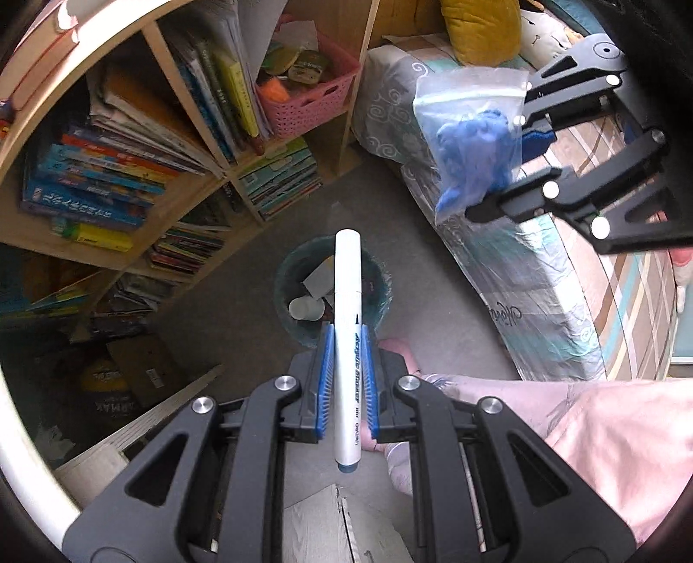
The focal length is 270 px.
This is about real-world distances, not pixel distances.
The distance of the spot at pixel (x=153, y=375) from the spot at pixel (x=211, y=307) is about 29 cm.
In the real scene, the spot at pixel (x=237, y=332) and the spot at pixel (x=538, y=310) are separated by 84 cm, point to point.
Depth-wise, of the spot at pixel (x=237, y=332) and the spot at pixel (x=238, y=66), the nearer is the spot at pixel (x=238, y=66).
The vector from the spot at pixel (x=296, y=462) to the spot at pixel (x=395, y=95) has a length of 109 cm.
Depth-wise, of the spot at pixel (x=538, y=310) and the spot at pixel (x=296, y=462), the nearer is the spot at pixel (x=538, y=310).
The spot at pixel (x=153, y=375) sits 55 cm from the camera.
